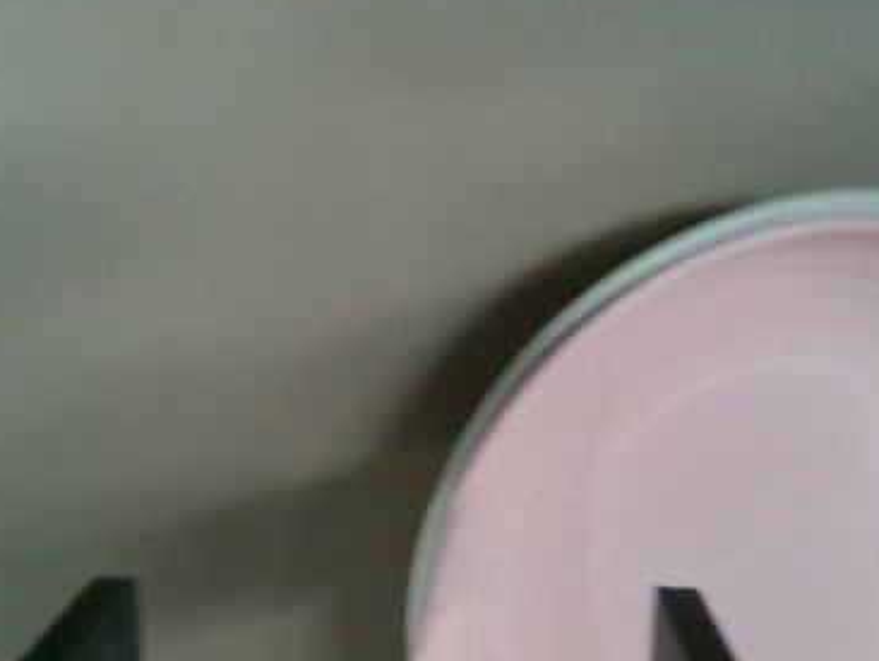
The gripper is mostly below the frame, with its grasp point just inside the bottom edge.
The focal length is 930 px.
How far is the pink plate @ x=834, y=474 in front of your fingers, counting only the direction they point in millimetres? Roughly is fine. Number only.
62

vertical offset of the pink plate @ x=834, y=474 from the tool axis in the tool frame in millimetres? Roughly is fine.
up by 12

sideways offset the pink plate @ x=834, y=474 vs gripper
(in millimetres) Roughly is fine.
right by 102

